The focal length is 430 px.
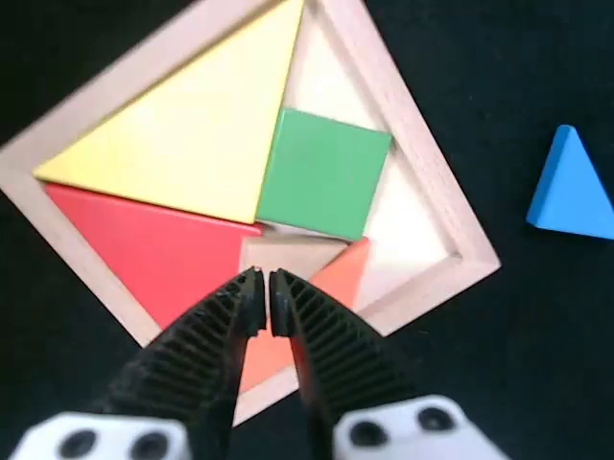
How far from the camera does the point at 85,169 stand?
13.8 centimetres

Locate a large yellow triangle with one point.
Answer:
[193, 134]

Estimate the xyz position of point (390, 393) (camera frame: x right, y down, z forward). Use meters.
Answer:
(0.017, 0.033, 0.086)

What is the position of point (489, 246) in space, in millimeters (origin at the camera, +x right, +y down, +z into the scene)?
(65, 8, 151)

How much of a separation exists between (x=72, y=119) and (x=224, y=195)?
0.167ft

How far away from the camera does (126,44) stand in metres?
0.130

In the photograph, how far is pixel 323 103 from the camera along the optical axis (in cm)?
13.9

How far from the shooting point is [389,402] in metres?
0.083

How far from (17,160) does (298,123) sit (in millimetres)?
87

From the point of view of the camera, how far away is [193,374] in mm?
89

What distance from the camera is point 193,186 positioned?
0.142 metres

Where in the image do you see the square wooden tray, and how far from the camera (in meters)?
[431,172], 0.145 meters

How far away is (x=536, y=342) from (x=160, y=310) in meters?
0.143

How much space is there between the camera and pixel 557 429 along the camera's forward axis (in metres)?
0.184

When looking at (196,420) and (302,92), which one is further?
(302,92)

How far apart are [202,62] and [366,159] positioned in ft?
0.192

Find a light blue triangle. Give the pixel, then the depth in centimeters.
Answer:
(573, 190), 14.5 centimeters

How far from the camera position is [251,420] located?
172 millimetres

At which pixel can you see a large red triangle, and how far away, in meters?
(145,253), 0.145 meters

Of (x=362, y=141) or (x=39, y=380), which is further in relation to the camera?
(x=39, y=380)

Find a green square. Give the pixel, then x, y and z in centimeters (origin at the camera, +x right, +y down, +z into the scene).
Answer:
[321,172], at (0.7, -1.6, 14.1)

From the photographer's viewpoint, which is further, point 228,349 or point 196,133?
point 196,133
